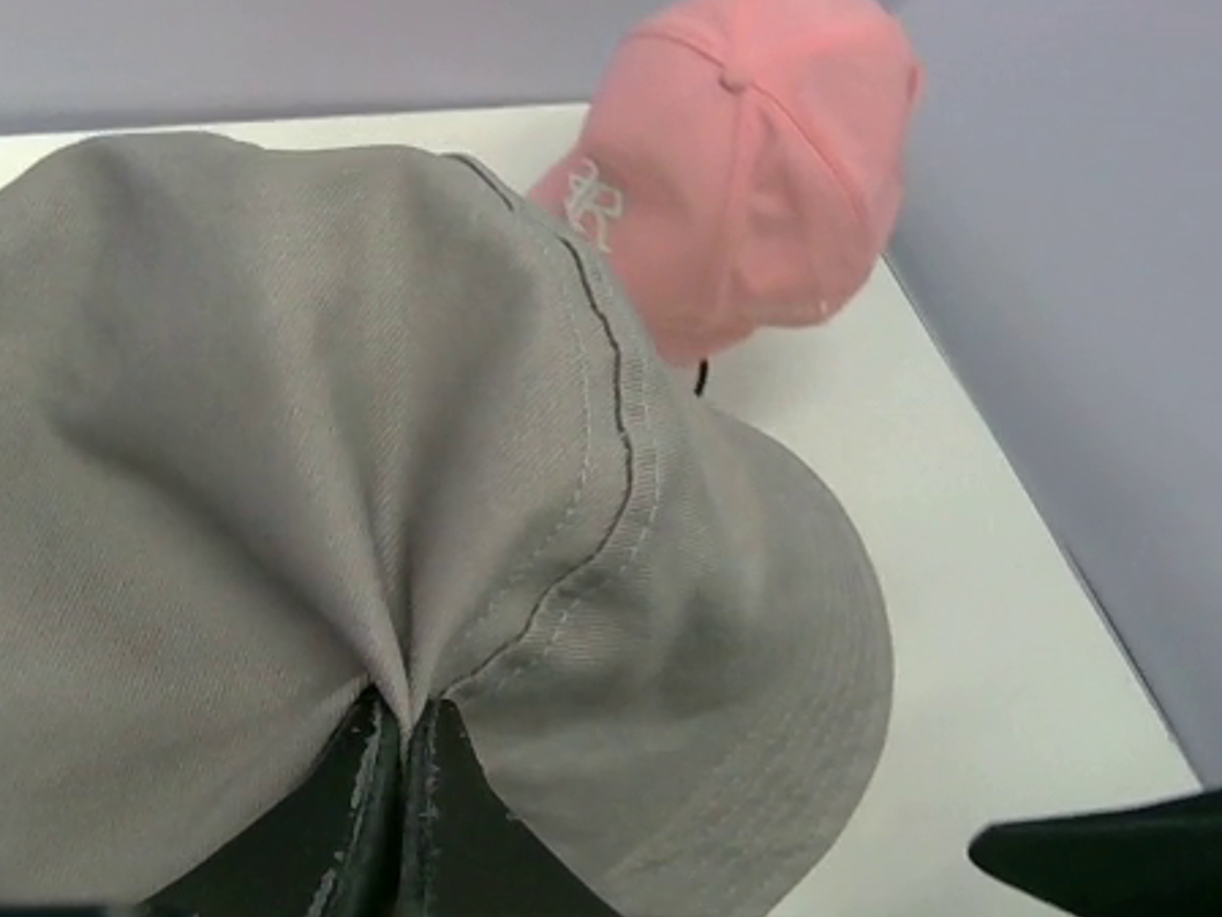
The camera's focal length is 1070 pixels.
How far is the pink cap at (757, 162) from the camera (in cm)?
54.8
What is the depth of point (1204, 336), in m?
0.73
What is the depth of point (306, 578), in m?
0.14
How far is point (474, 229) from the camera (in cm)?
15.1
